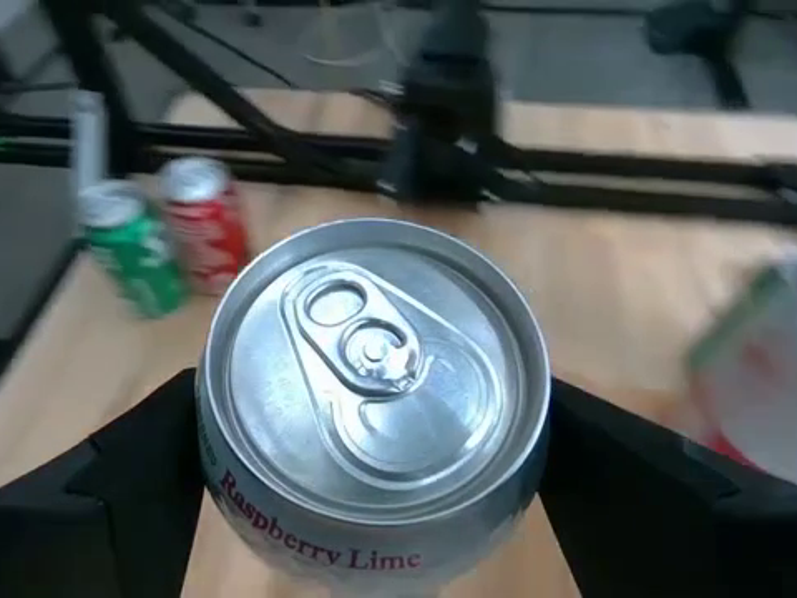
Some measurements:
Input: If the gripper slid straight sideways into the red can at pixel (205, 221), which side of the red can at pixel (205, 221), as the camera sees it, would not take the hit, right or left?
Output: left
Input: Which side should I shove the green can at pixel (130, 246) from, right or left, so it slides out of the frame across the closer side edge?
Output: right
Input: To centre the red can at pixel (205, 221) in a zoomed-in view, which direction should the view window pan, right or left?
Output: left
